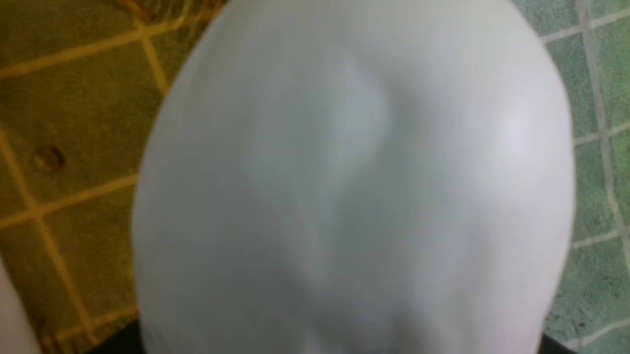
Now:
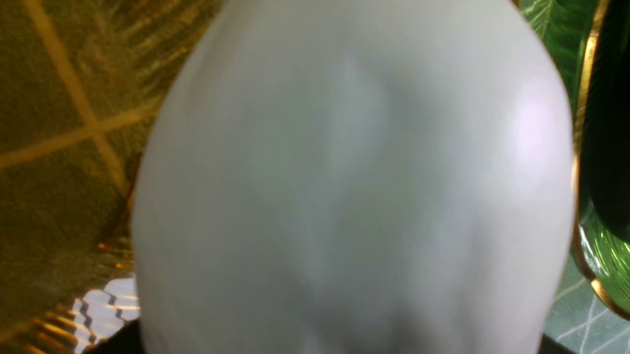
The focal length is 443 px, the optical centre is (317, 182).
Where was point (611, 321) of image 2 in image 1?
out of view
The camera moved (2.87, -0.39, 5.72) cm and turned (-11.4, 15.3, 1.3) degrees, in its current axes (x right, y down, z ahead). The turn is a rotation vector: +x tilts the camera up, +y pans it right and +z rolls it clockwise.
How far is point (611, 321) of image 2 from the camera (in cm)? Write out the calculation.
Same point in image 1: out of view, so can't triangulate
Estimated depth ≈ 26.8 cm
